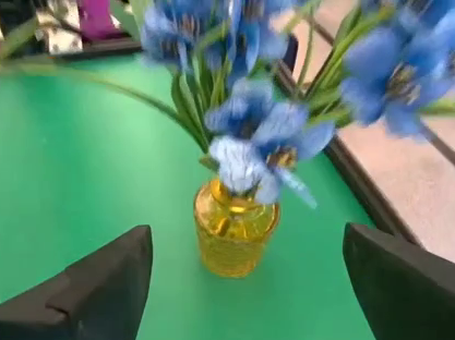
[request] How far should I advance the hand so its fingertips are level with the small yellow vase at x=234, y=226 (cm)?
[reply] 15.5cm in the pointing direction.
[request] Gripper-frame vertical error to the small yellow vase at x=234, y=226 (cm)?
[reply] You'd move 7.5cm down.
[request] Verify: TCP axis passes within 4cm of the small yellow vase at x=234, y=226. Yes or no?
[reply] No
